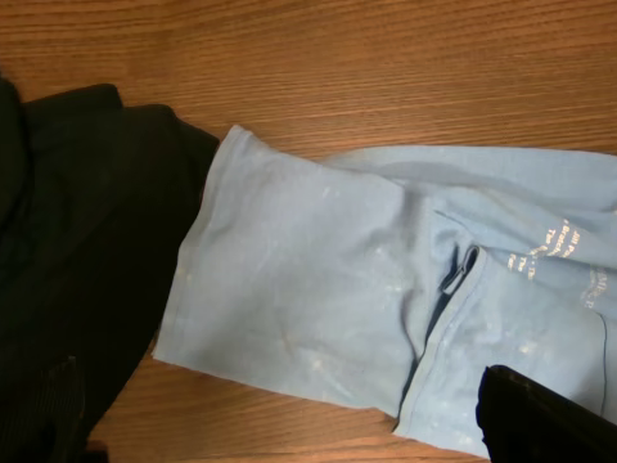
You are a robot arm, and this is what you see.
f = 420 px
Given that the grey garment at (393, 268) won't move, must the black garment at (37, 194) go left or right to reach it?
Answer:
Right.
If the robot picked up the black garment at (37, 194) and carried it over to the grey garment at (393, 268), would it move up or down in the image?
Answer:
Down.
